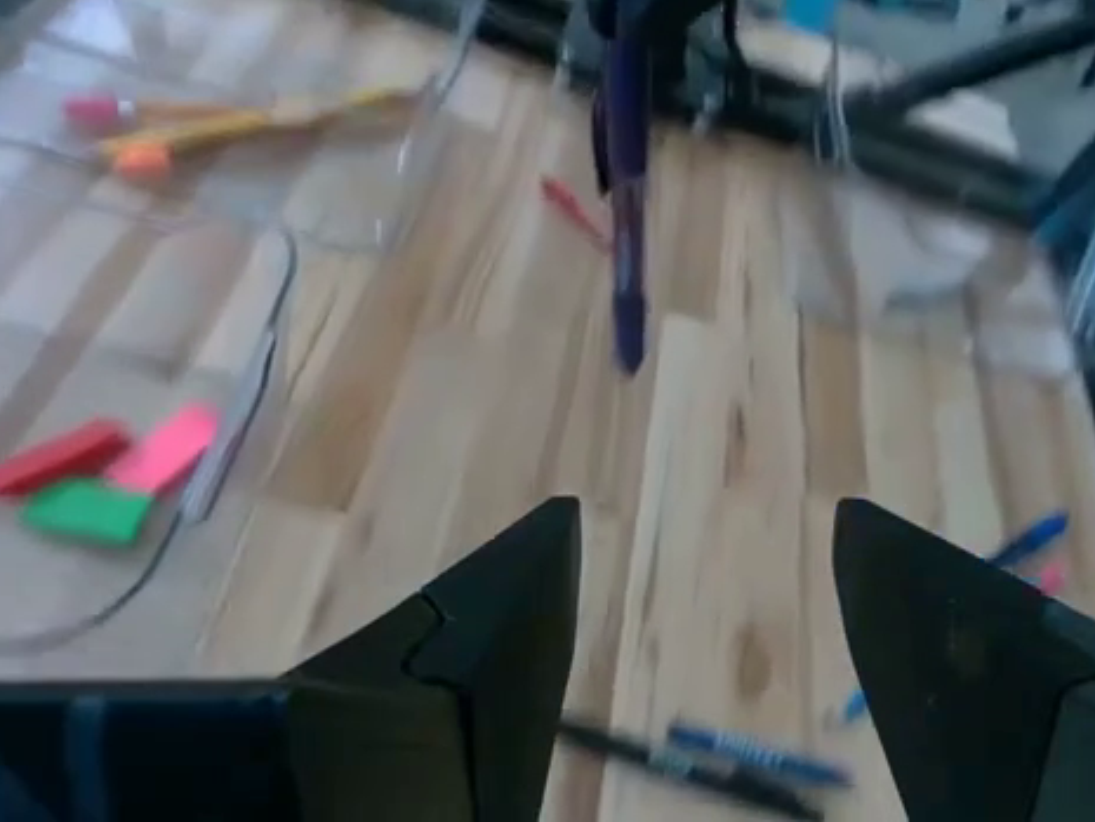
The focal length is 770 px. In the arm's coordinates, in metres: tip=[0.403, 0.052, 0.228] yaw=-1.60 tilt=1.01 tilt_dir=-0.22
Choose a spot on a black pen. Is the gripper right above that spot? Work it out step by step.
Black pen: pixel (731, 783)
Going straight down, the gripper lands at: (504, 803)
Offset right in the picture ~ 0.094 m
Offset up in the picture ~ 0.012 m
Picture right, in the arm's axes = (cos(yaw), sin(yaw)) = (cos(-1.60), sin(-1.60)) = (-0.029, -1.000)
Picture up, in the arm's axes = (-sin(yaw), cos(yaw)) = (1.000, -0.029)
Move = offset right * picture right + offset up * picture up = 0.094 * (-0.029, -1.000) + 0.012 * (1.000, -0.029) = (0.009, -0.094) m
New position = tip + move = (0.403, 0.052) + (0.009, -0.094) = (0.412, -0.042) m
Length of the move = sqrt(0.009**2 + (-0.094)**2) = 0.094 m
Lined up (within 0.02 m)? 0.094 >= 0.02, so no
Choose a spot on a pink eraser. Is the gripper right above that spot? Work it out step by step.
Pink eraser: pixel (161, 458)
Going straight down, the gripper lands at: (504, 803)
Offset right in the picture ~ -0.160 m
Offset up in the picture ~ 0.121 m
Picture right, in the arm's axes = (cos(yaw), sin(yaw)) = (cos(-1.60), sin(-1.60)) = (-0.029, -1.000)
Picture up, in the arm's axes = (-sin(yaw), cos(yaw)) = (1.000, -0.029)
Move = offset right * picture right + offset up * picture up = -0.160 * (-0.029, -1.000) + 0.121 * (1.000, -0.029) = (0.126, 0.156) m
New position = tip + move = (0.403, 0.052) + (0.126, 0.156) = (0.529, 0.208) m
Length of the move = sqrt(0.126**2 + 0.156**2) = 0.201 m
Lined up (within 0.02 m)? 0.201 >= 0.02, so no
